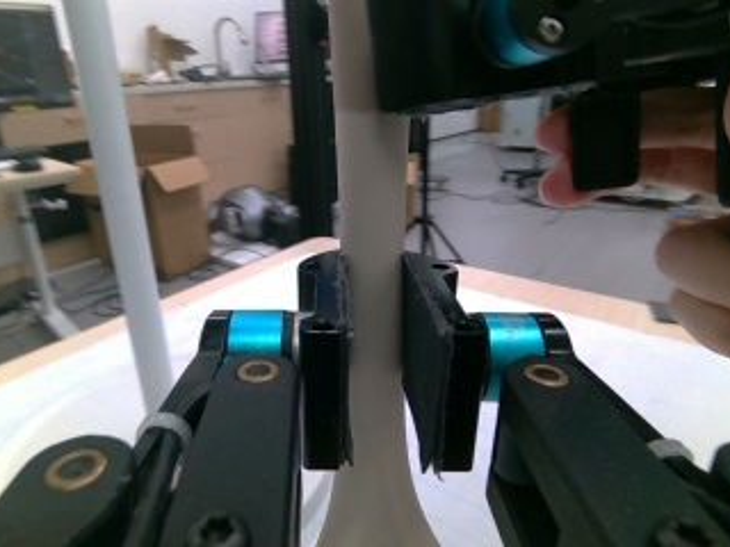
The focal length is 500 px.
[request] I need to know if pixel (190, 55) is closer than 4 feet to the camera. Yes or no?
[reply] No.
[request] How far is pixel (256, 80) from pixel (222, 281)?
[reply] 9.6 feet.
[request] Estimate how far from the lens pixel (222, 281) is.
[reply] 1.8 feet.
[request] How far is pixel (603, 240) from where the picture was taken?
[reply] 8.7 feet.
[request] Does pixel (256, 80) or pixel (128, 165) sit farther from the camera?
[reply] Pixel (256, 80).
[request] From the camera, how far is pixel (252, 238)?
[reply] 8.5 feet.
